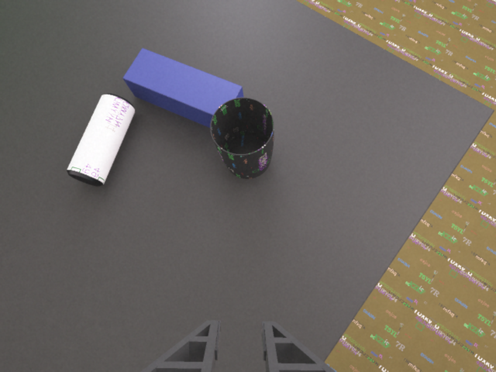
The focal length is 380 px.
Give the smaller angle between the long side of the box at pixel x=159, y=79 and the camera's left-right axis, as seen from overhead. Roughly 26°.
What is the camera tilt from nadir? Roughly 18°.
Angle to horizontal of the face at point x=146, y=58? Roughly 0°.
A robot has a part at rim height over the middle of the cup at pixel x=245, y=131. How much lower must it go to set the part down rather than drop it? Roughly 10 cm.
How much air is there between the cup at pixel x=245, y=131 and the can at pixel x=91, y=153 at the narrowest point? Roughly 15 cm.
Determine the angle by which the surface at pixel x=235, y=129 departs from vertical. Roughly 4°.
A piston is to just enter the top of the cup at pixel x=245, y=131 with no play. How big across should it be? Roughly 8 cm.
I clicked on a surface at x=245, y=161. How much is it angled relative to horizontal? Roughly 89°.
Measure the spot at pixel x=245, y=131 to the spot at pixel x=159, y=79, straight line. Roughly 15 cm.
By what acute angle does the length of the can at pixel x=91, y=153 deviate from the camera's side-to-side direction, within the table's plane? Roughly 73°.
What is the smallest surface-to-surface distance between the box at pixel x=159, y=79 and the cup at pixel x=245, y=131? Roughly 1 cm.
